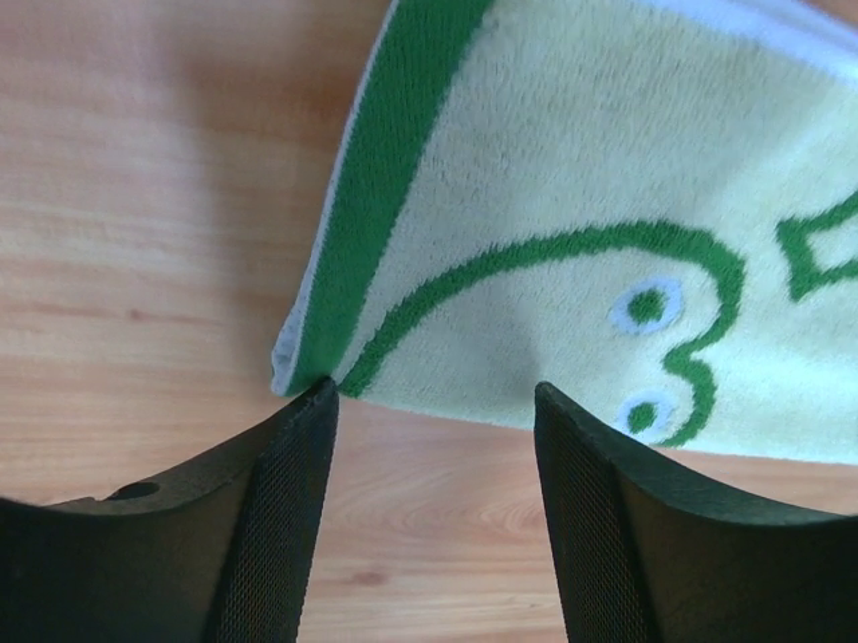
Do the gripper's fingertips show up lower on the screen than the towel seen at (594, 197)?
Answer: Yes.
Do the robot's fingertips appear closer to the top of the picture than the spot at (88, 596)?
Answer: Yes.
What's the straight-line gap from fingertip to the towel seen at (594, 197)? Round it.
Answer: The towel seen at (594, 197) is 7 cm away.
